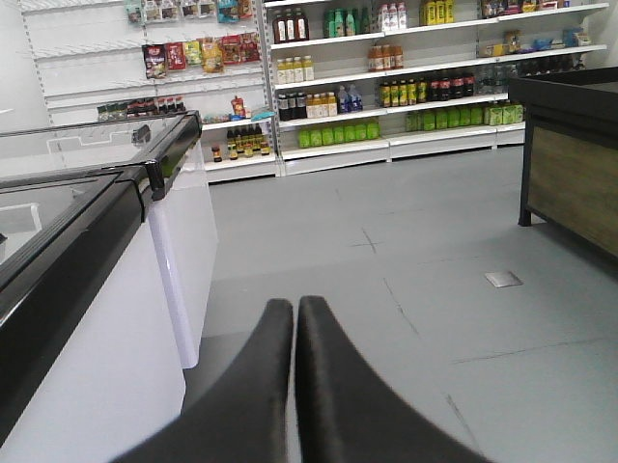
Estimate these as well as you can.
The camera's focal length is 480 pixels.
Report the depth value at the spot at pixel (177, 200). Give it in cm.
It's 114.9 centimeters away.
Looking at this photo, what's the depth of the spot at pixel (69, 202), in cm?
Looks like 84.5 centimeters.
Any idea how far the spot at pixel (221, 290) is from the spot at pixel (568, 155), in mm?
About 1624 millimeters apart.
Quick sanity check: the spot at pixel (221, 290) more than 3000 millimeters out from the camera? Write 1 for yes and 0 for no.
0
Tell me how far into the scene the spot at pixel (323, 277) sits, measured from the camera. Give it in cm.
About 221.0 centimeters.
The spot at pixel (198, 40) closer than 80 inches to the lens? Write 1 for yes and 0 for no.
0
